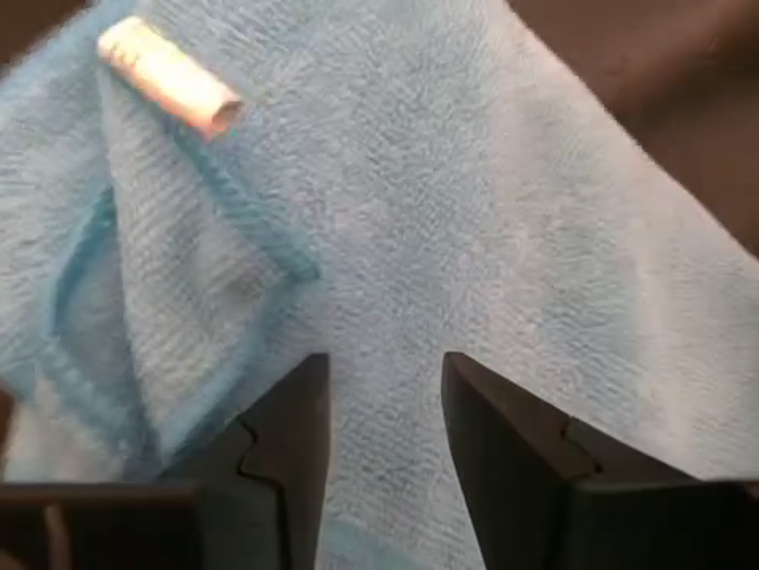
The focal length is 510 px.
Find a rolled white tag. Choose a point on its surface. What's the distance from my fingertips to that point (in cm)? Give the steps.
Where the fingertips would meet: at (389, 379), depth ≈ 11.0 cm
Rolled white tag: at (169, 78), depth ≈ 9.4 cm
Forward = object depth - fingertip depth = 9.4 - 11.0 = -1.6 cm
Right of the fingertips ≈ -4.2 cm
Down from the fingertips ≈ -5.8 cm
Straight-line distance = sqrt(forward^2 + right^2 + down^2) = sqrt((-1.6)^2 + (-4.2)^2 + (-5.8)^2) = 7.3 cm
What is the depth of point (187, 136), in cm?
10.2
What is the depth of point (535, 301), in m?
0.130
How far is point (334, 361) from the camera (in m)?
0.114
